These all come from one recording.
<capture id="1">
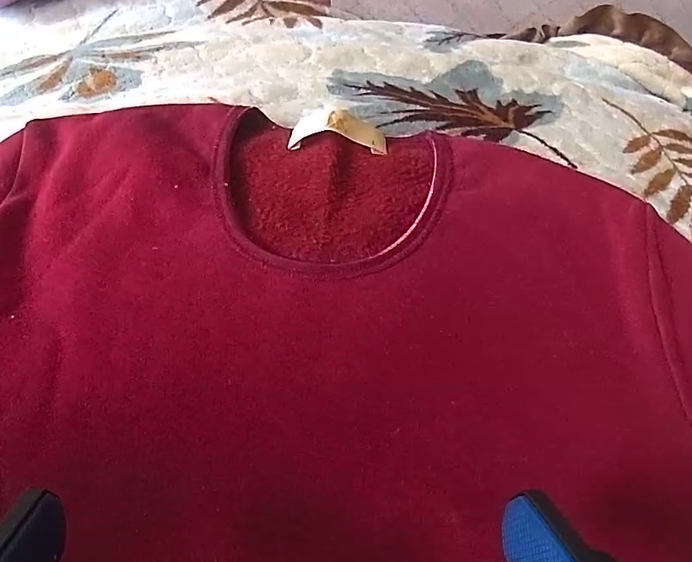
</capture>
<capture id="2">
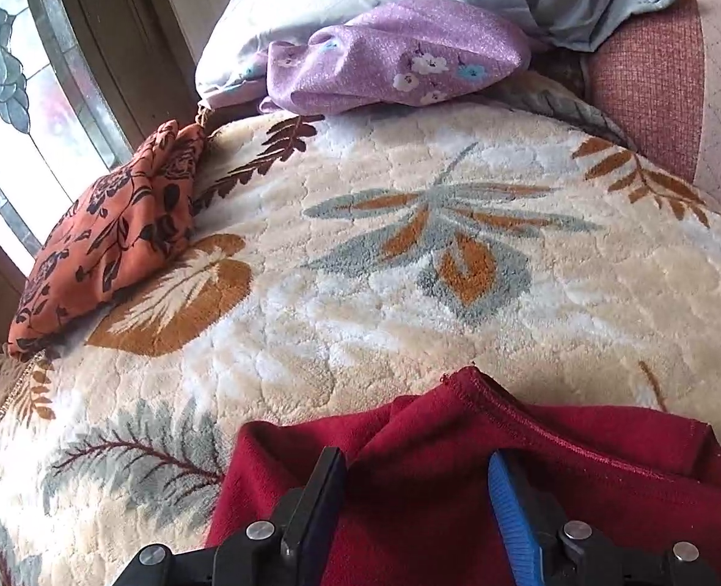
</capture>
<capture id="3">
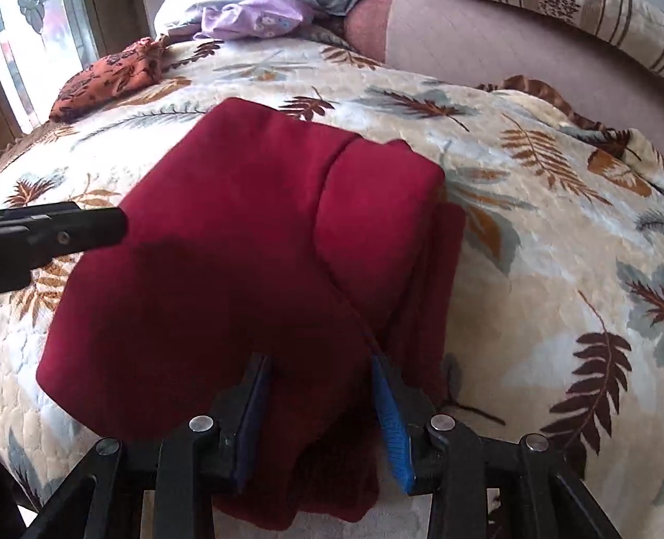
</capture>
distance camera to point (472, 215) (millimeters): 247
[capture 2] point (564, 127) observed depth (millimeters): 236
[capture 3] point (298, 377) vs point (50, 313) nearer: point (298, 377)
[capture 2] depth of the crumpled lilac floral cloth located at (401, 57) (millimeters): 234
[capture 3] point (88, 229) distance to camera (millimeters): 107
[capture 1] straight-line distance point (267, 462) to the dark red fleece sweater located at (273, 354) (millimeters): 39
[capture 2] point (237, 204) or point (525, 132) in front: point (525, 132)
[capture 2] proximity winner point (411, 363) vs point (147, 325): point (411, 363)
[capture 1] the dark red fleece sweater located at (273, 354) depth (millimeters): 175
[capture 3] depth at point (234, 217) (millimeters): 157
